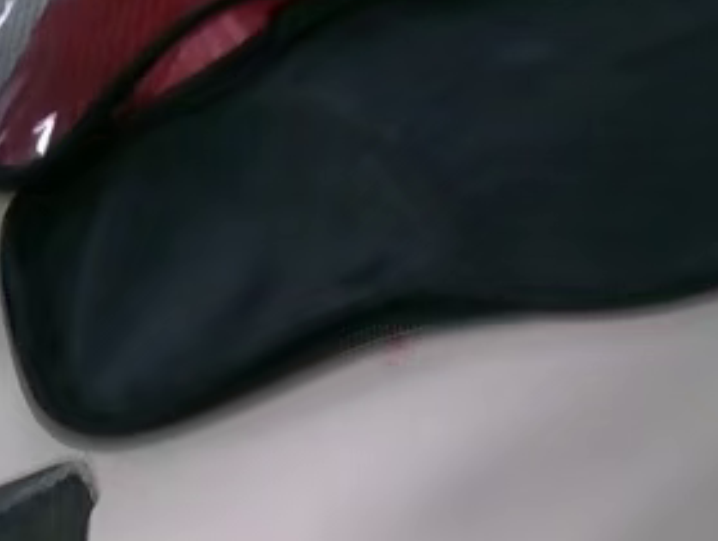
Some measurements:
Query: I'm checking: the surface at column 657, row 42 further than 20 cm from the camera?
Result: yes
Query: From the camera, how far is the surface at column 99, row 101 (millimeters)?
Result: 296 mm
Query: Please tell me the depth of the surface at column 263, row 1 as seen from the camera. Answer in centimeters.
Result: 31.1 cm
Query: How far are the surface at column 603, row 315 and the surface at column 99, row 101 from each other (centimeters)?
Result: 16.1 cm
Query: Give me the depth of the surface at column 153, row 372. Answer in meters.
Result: 0.232 m
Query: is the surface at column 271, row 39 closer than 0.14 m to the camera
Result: no
